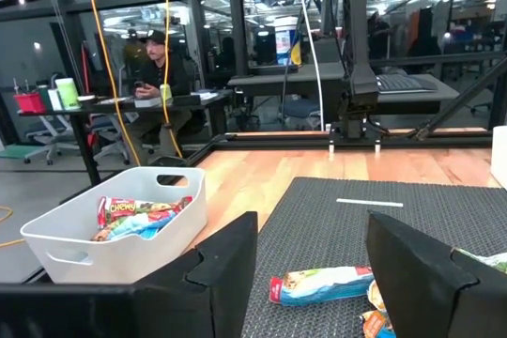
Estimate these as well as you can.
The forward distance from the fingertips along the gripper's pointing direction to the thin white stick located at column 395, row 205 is 33.8 cm.
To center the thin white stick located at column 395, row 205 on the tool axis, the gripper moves 17.4 cm to the right and 15.8 cm down.
